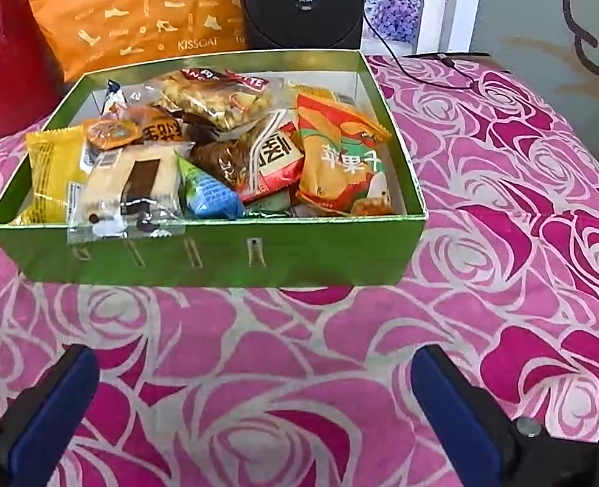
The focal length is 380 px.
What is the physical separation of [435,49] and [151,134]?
1.514 ft

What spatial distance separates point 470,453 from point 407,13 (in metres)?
0.56

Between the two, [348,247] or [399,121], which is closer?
[348,247]

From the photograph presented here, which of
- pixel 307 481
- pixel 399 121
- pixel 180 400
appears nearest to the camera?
pixel 307 481

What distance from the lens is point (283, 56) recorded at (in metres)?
0.32

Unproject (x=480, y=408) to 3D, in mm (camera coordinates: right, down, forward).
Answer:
(45, 39, 77)

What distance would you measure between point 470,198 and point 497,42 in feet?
1.22

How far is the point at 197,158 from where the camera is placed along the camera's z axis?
25.2 centimetres

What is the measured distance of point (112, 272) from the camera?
0.22 metres

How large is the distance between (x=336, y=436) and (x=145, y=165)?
187 millimetres

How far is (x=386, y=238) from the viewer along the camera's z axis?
20.3 centimetres

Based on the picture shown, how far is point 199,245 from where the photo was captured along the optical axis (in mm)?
201

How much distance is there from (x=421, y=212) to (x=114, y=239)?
6.56 inches

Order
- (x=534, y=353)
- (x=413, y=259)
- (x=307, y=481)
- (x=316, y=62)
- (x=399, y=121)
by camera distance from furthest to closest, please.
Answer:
(x=399, y=121) > (x=316, y=62) > (x=413, y=259) > (x=534, y=353) > (x=307, y=481)

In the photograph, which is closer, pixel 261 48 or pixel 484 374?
pixel 484 374

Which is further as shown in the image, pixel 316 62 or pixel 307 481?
pixel 316 62

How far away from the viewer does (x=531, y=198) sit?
0.30 m

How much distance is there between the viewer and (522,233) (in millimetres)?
277

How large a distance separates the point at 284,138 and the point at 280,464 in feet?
0.62

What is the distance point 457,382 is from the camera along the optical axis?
0.09 meters

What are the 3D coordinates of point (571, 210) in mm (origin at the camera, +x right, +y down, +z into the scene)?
(268, -31, 294)

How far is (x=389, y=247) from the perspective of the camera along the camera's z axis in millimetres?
210

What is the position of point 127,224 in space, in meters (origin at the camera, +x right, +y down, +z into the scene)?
(-0.090, -0.010, 0.183)
